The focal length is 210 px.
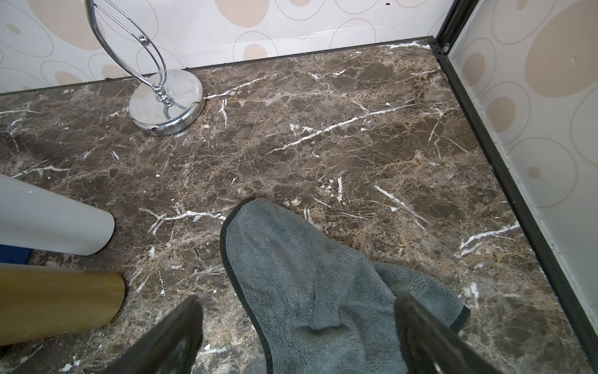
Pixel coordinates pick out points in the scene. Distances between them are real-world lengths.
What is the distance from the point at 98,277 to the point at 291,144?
1.029ft

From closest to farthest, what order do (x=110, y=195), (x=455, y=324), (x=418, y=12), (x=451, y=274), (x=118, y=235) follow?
(x=455, y=324), (x=451, y=274), (x=118, y=235), (x=110, y=195), (x=418, y=12)

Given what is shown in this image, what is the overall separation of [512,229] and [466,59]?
1.141ft

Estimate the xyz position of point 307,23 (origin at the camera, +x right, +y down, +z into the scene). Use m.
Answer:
(0.020, -0.318, 0.438)

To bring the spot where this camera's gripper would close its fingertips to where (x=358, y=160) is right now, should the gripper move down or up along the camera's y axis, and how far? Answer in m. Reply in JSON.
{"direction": "up", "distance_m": 0.088}

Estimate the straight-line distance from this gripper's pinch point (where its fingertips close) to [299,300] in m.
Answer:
0.171

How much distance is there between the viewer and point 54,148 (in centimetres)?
39.9

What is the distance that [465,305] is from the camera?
0.238 m

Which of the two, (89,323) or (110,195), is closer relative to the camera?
(89,323)

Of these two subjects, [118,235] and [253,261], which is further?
[118,235]

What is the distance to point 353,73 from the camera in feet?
1.378

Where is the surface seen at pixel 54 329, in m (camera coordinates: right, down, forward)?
(-0.252, 0.139, 0.217)

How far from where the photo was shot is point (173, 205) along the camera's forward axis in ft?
1.098

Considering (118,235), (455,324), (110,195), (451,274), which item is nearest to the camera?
(455,324)

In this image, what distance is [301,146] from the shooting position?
360mm

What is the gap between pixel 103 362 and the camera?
0.257 meters

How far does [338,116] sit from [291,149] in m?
0.105

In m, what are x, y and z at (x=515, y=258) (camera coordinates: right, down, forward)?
(0.281, 0.088, 0.268)

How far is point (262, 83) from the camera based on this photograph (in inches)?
16.82

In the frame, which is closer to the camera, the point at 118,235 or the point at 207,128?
the point at 118,235

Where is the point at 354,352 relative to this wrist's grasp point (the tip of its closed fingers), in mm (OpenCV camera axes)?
(62, 118, 131)

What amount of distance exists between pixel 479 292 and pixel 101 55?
0.789m

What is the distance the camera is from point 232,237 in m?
0.302

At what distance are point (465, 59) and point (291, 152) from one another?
425 mm

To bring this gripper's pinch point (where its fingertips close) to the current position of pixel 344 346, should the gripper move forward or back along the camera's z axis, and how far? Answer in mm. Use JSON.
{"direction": "forward", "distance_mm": 129}

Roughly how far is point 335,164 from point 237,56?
1.137 feet

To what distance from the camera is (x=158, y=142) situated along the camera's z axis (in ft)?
1.269
